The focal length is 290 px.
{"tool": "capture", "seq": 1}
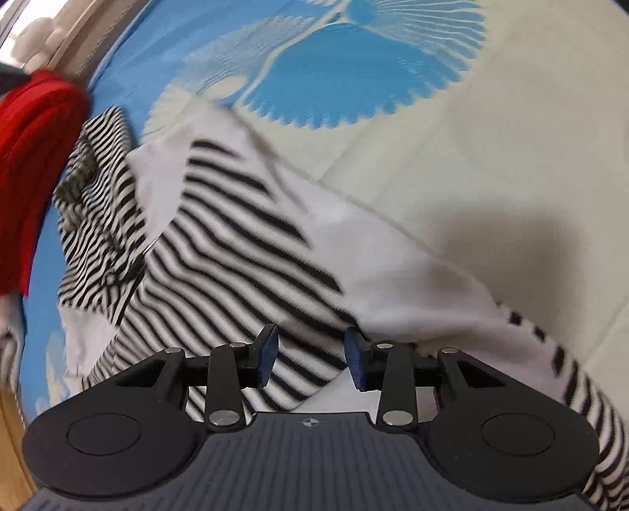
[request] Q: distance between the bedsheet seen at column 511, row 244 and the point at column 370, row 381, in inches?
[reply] Straight line: 5.0 in.
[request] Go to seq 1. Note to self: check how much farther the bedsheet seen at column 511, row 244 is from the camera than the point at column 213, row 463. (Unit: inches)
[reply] Just about 4.2 in.
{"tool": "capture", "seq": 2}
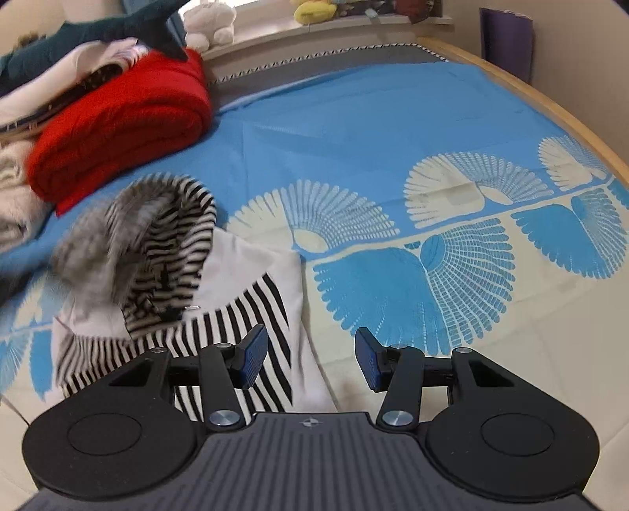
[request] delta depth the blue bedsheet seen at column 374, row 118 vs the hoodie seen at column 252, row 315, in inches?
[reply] by 8.9 in
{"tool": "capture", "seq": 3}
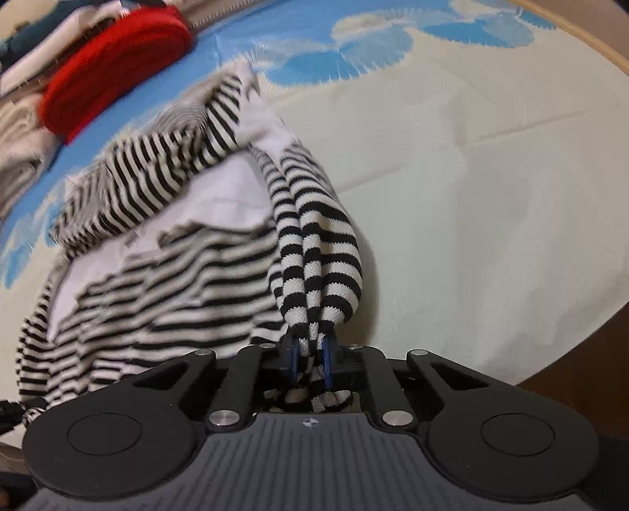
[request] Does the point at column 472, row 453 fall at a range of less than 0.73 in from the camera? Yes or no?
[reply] no
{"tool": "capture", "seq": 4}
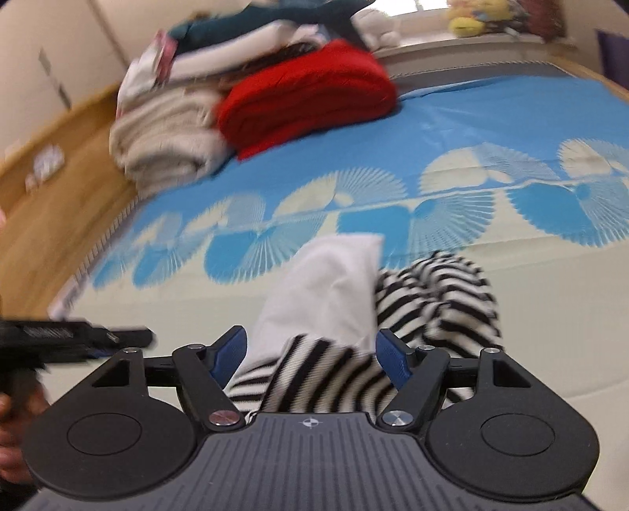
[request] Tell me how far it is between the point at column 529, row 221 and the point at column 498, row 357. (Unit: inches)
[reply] About 15.2 in.
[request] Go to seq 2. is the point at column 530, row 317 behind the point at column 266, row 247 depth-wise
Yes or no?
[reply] no
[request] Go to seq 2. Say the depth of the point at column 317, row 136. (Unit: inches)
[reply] It's about 22.1 in away.
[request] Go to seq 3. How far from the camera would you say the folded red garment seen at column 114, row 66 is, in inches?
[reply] 23.5 in or so.
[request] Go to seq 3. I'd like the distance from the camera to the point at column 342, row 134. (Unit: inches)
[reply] That's 11.9 in.
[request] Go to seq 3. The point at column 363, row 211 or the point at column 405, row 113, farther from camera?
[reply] The more distant is the point at column 405, row 113.
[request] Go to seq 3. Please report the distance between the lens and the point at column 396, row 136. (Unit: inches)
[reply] 11.0 in, roughly.
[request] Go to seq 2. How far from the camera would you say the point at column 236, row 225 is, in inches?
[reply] Estimated at 17.8 in.
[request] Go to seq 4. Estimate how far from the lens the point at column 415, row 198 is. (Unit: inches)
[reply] Maybe 19.1 in.
